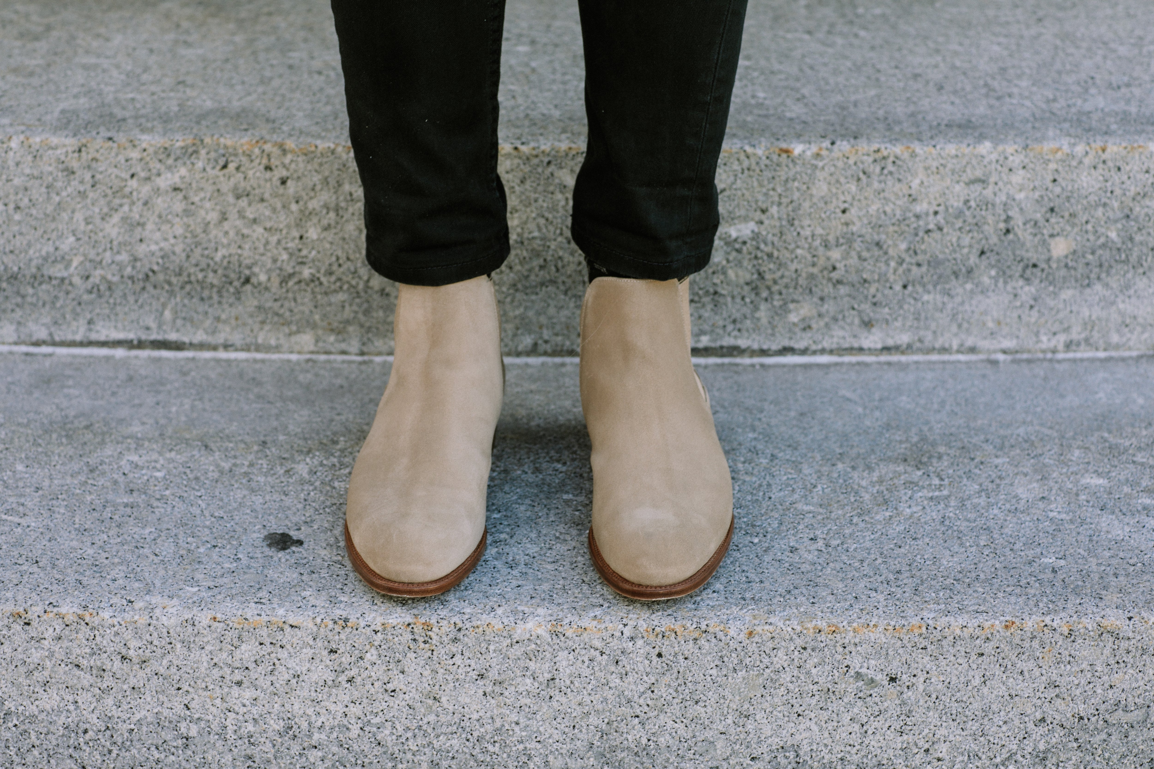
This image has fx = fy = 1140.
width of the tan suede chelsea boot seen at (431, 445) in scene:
8.9cm
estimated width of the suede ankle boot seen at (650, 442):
8.9cm
